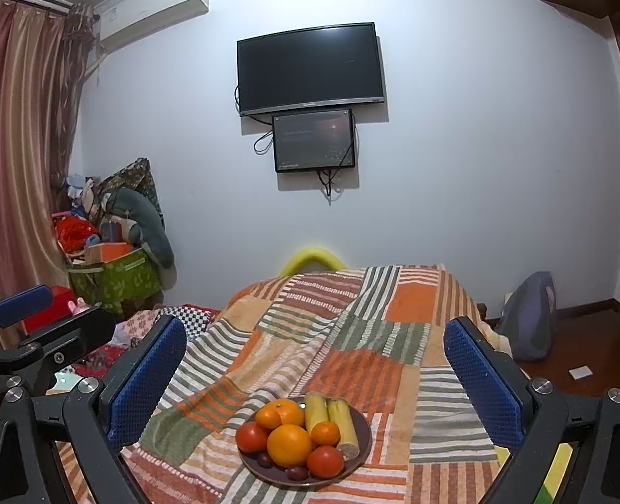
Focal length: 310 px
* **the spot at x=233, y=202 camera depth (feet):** 5.4
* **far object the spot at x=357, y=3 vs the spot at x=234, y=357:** spot at x=357, y=3
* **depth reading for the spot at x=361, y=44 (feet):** 4.1
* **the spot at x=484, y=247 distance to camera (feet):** 4.8
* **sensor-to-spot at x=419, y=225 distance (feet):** 4.9
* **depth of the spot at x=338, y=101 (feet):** 4.4
